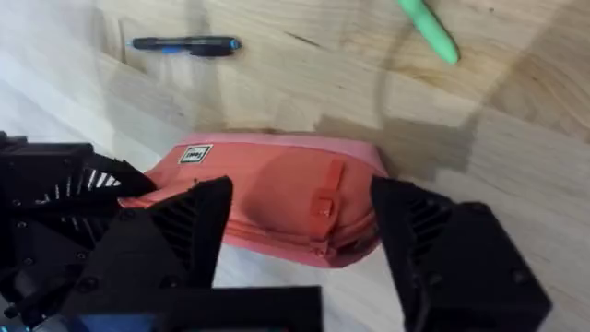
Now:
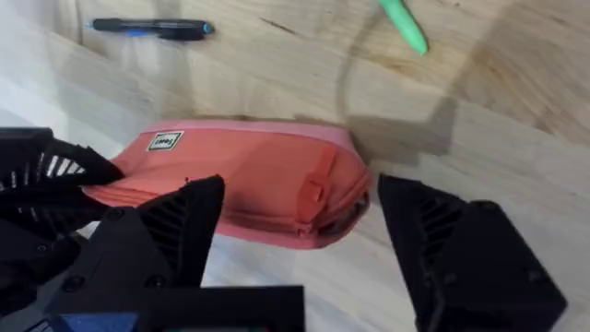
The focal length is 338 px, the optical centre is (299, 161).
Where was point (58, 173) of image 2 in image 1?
[97, 186]
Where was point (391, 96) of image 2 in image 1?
[420, 108]
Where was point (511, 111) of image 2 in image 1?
[556, 124]
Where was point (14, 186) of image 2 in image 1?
[57, 198]
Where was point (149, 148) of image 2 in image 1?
[181, 160]
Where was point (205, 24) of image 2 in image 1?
[232, 40]
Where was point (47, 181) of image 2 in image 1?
[87, 193]
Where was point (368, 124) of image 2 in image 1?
[396, 137]
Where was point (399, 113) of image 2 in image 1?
[429, 127]
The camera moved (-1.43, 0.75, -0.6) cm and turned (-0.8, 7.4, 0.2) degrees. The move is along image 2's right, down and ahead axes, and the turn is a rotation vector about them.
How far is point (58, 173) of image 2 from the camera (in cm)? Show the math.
In image 1: (97, 186)
Lens distortion: small
Without the rotation = (97, 186) rotated by (0.8, -7.4, -0.2) degrees = (33, 184)
Disparity in x = 33 − 58 = -25 px
Pixels from centre = 33 − 299 = -266 px
Depth = (focal length × move right − pixels from centre × move ahead) / disparity = (338 × (-1.43) − (-266) × (-0.6)) / (-25) = (-483.34 − 159.6) / (-25) = -642.94 / (-25) = 25.7 cm
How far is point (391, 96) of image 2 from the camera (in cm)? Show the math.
In image 1: (420, 108)
Lens distortion: small
Without the rotation = (420, 108) rotated by (0.8, -7.4, -0.2) degrees = (373, 105)
Disparity in x = 373 − 391 = -18 px
Pixels from centre = 373 − 299 = 74 px
Depth = (focal length × move right − pixels from centre × move ahead) / disparity = (338 × (-1.43) − 74 × (-0.6)) / (-18) = (-483.34 − (-44.4)) / (-18) = -438.94 / (-18) = 24.4 cm
